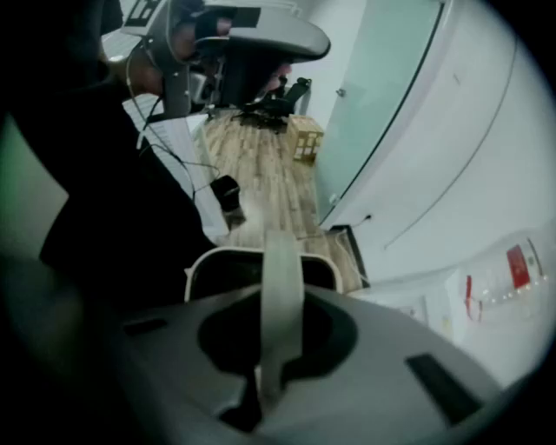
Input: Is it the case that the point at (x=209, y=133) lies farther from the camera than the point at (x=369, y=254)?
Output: yep
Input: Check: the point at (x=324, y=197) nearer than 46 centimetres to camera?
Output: nope
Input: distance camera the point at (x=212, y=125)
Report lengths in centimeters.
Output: 212.8 centimetres
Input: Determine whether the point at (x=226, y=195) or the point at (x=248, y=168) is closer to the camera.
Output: the point at (x=226, y=195)
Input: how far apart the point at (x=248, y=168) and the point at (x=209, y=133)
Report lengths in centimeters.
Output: 133.8 centimetres
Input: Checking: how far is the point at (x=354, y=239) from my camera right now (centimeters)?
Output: 107.0 centimetres
